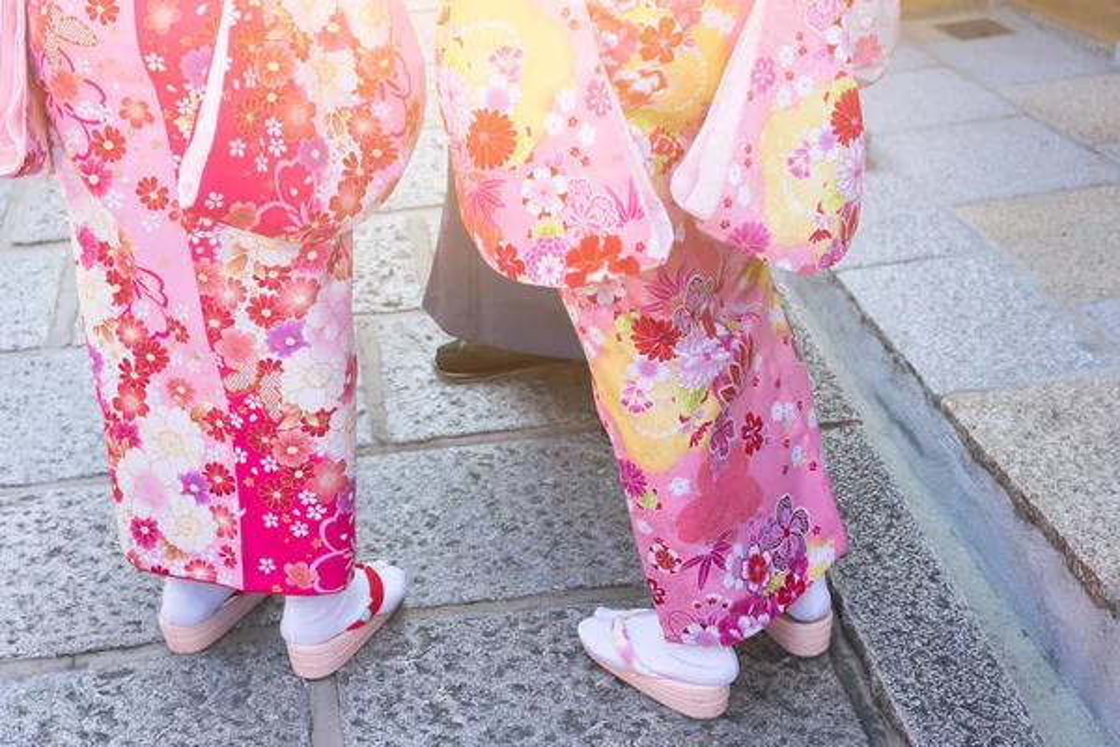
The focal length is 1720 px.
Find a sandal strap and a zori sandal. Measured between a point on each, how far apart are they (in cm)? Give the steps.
Sandal strap: at (626, 645), depth ≈ 228.9 cm
Zori sandal: at (652, 680), depth ≈ 227.0 cm
Gap in the image plane ≈ 5.5 cm
Depth gap = 228.9 - 227.0 = 1.9 cm
Distance = sqrt(gap in the image plane^2 + depth gap^2) = sqrt(5.5^2 + 1.9^2) = 5.8 cm
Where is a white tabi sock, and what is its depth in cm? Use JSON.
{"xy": [338, 607], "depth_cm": 233.7}
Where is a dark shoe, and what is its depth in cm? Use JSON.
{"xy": [484, 363], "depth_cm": 296.7}
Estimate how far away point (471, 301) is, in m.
2.86
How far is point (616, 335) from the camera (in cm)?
209.1
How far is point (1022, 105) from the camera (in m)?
3.86
